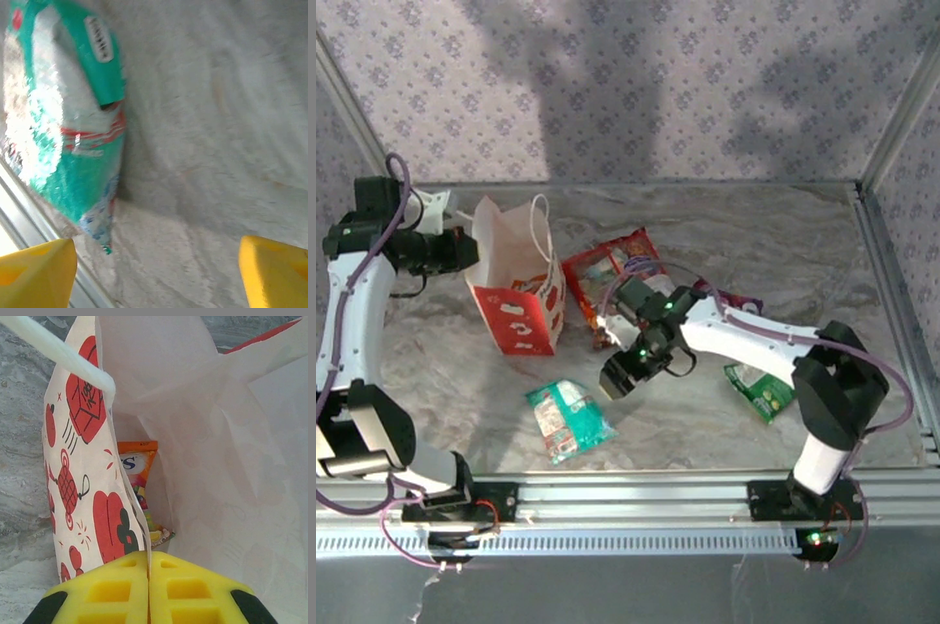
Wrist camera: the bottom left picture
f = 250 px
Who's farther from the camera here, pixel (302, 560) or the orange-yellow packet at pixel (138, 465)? the orange-yellow packet at pixel (138, 465)
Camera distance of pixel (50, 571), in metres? ~0.290 metres
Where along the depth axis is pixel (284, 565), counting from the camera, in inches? ~8.3 inches
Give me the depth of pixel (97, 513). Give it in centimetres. ~12.1 centimetres
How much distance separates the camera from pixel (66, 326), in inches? ~13.7 inches
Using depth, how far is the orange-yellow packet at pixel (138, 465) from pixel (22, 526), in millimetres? ~152 millimetres
